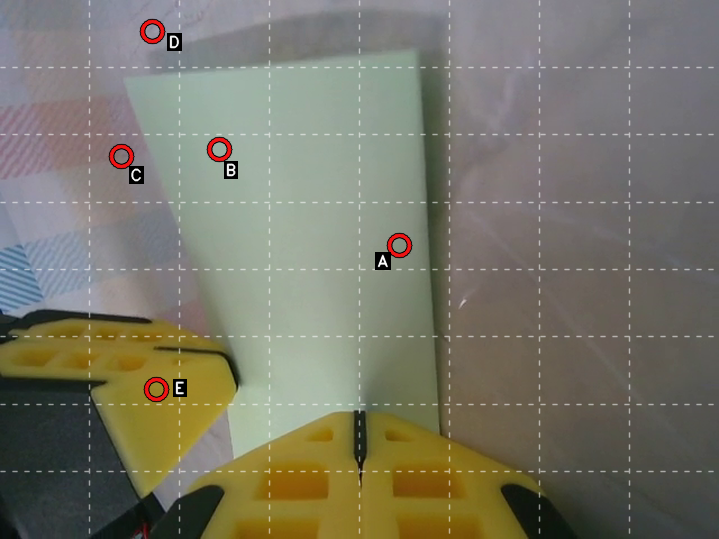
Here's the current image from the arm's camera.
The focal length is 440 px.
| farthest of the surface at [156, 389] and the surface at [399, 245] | surface at [156, 389] |
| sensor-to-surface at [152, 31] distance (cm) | 10.9 |
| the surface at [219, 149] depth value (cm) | 9.9 |
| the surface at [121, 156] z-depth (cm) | 15.8 |
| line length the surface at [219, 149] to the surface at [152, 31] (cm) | 4.0 |
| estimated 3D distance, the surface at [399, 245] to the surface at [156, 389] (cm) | 8.7 |
